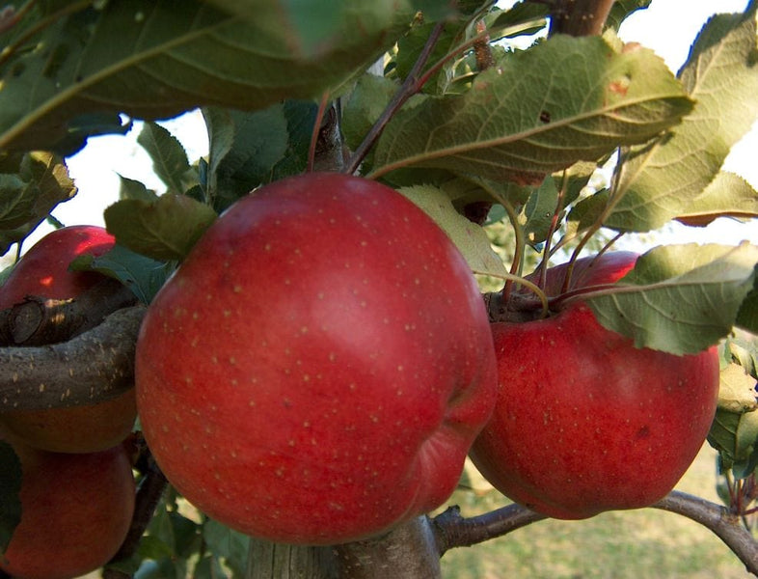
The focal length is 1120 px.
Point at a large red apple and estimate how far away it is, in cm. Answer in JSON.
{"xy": [315, 365], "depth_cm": 24.8}
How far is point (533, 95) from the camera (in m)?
0.279
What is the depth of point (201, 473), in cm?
26.0
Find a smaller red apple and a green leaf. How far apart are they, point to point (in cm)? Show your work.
Smaller red apple: pixel (592, 408), depth ~ 30.3 cm
Green leaf: pixel (537, 113), depth ~ 28.0 cm
Gap in the image plane ~ 7.8 cm
Depth gap = 30.3 - 28.0 = 2.3 cm
Straight-line distance = sqrt(gap in the image plane**2 + depth gap**2) = sqrt(7.8**2 + 2.3**2) = 8.1 cm
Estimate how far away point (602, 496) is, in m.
0.315
